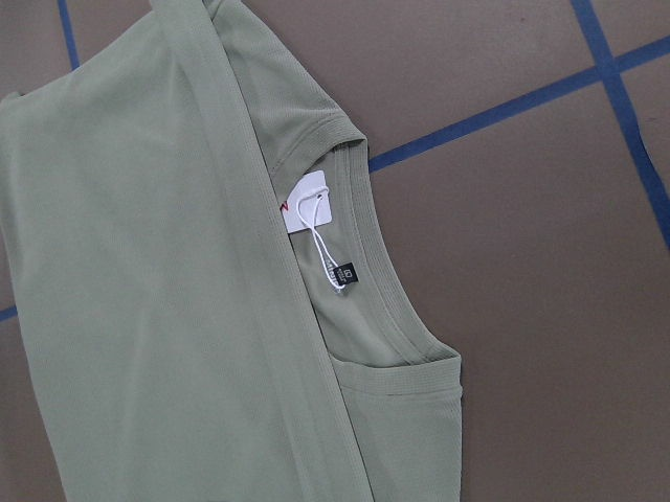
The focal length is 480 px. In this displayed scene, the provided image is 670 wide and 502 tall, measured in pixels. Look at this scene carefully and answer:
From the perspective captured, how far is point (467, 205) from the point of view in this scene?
1.038 ft

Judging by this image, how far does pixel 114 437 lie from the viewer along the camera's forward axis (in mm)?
412

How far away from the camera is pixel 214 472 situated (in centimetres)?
37.5

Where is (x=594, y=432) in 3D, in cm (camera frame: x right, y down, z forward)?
(15.2, 10.8, 28.4)

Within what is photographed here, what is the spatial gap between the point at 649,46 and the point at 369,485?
0.325 metres

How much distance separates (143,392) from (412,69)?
0.331 m

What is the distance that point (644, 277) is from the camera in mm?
279

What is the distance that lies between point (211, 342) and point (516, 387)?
0.224 m

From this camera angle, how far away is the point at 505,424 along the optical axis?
0.301 meters

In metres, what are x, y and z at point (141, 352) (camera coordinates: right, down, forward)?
(-0.162, 0.086, 0.404)

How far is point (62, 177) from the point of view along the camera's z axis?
448 millimetres

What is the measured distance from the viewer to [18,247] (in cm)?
46.4

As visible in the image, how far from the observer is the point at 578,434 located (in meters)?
0.287

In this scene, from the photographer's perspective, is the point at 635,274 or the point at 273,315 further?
the point at 273,315

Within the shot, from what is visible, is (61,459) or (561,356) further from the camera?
(61,459)

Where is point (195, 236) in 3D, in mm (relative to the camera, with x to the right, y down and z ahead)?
(-114, -10, 391)

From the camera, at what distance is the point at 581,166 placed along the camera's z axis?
0.293 m

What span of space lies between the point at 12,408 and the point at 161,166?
28.0 centimetres

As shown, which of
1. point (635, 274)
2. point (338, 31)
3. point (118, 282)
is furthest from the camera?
point (118, 282)

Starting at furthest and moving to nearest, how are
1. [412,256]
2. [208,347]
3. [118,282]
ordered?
[118,282] > [208,347] > [412,256]

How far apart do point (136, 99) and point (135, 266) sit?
0.145m

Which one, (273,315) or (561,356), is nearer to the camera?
(561,356)

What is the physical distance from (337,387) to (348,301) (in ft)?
0.198
